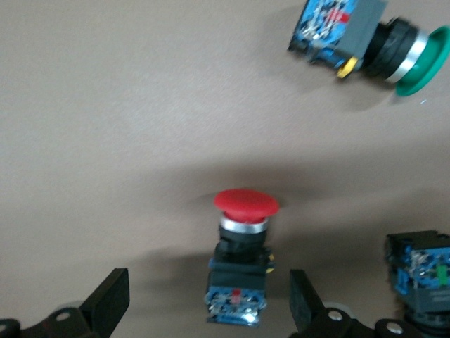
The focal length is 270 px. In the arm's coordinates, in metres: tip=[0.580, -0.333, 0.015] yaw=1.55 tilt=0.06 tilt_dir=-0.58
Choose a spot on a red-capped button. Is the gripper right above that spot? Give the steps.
Red-capped button: at (242, 246)
Spot straight below the gripper: (210, 275)
Gap right in the picture ≈ 0.020 m
Gap up in the picture ≈ 0.019 m
Picture right, in the arm's axes = (cos(yaw), sin(yaw)) = (cos(1.55), sin(1.55)) = (0.021, 1.000)
Picture up, in the arm's axes = (-sin(yaw), cos(yaw)) = (-1.000, 0.021)
Move = gap right × picture right + gap up × picture up = 0.020 × (0.021, 1.000) + 0.019 × (-1.000, 0.021) = (-0.019, 0.020) m
Target = tip + move = (0.580, -0.333) + (-0.019, 0.020) = (0.561, -0.313) m
Length of the move = √((-0.019)² + 0.020²) = 0.028 m
Lined up (within 0.02 m)? 0.028 ≥ 0.02, so no
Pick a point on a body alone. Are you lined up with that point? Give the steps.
Body alone: at (422, 270)
Spot straight below the gripper: (210, 275)
Gap right in the picture ≈ 0.123 m
Gap up in the picture ≈ 0.004 m
Picture right, in the arm's axes = (cos(yaw), sin(yaw)) = (cos(1.55), sin(1.55)) = (0.021, 1.000)
Picture up, in the arm's axes = (-sin(yaw), cos(yaw)) = (-1.000, 0.021)
Move = gap right × picture right + gap up × picture up = 0.123 × (0.021, 1.000) + 0.004 × (-1.000, 0.021) = (-0.001, 0.123) m
Target = tip + move = (0.580, -0.333) + (-0.001, 0.123) = (0.579, -0.210) m
Length of the move = √((-0.001)² + 0.123²) = 0.123 m
Lined up (within 0.02 m)? 0.123 ≥ 0.02, so no
